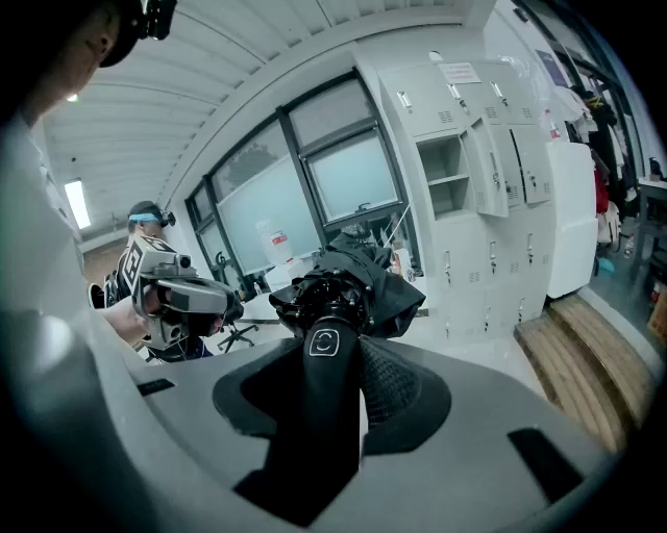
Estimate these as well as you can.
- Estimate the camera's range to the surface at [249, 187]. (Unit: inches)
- I'd say 74.9 in.
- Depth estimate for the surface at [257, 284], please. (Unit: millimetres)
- That's 2414 mm.
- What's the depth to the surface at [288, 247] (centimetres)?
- Maybe 149.5 cm.
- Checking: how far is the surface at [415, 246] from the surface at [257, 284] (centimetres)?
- Around 232.5 cm, point to point.
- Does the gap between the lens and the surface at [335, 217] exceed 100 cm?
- yes
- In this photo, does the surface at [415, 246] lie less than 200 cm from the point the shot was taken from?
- yes
